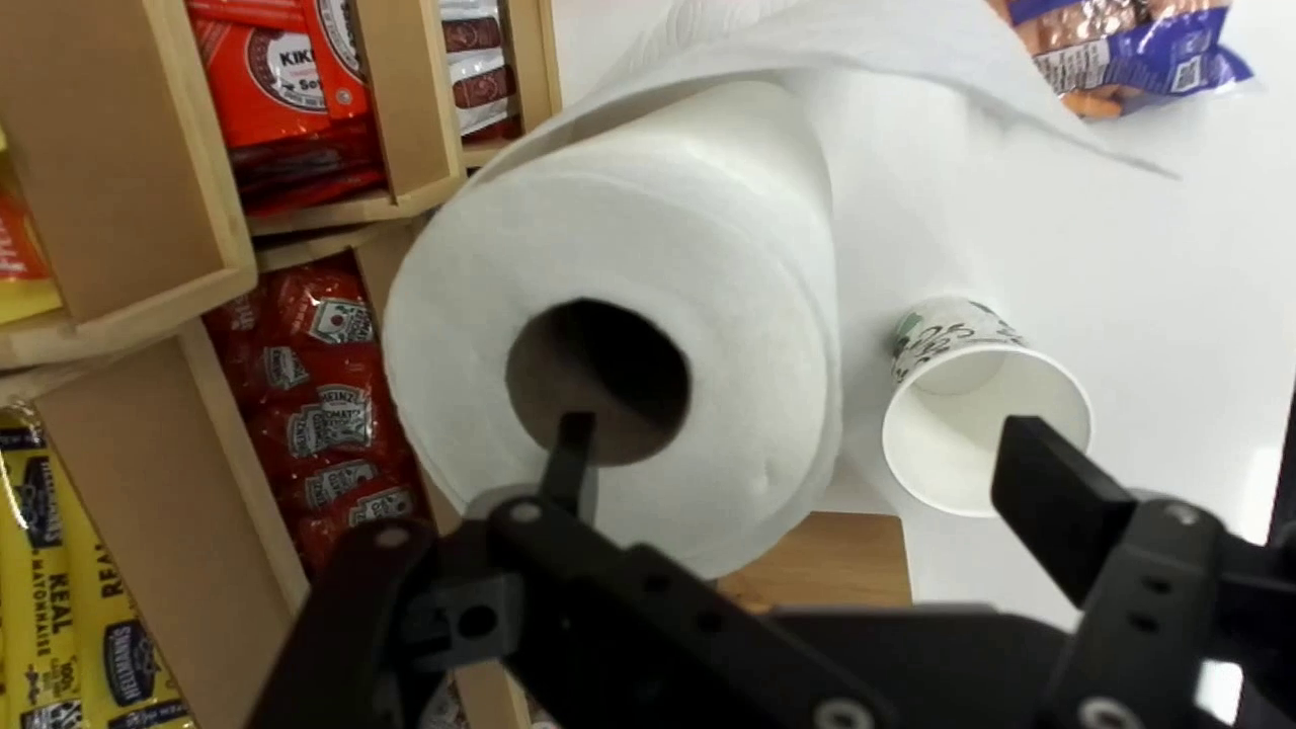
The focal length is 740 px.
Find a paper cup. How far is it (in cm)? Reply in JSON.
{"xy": [974, 378], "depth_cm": 42.6}
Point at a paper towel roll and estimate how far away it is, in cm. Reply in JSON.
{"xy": [614, 287], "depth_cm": 15.0}
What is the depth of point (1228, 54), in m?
0.325
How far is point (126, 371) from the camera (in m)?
0.190
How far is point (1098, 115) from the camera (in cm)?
36.2
